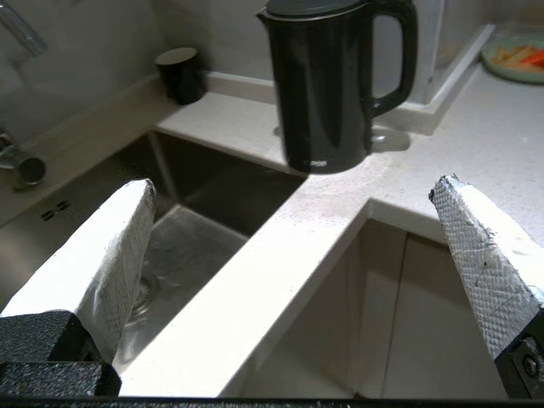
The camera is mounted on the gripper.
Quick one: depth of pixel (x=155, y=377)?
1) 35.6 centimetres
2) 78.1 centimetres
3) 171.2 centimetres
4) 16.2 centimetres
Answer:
1
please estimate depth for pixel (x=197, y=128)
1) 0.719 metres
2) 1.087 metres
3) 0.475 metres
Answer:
1
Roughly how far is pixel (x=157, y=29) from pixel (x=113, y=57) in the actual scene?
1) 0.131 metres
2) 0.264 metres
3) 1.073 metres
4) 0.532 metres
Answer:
1
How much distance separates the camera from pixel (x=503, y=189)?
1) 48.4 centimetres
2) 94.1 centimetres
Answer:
1
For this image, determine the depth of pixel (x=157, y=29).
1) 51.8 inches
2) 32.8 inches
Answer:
2
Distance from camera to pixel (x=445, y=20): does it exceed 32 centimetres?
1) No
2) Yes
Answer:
2
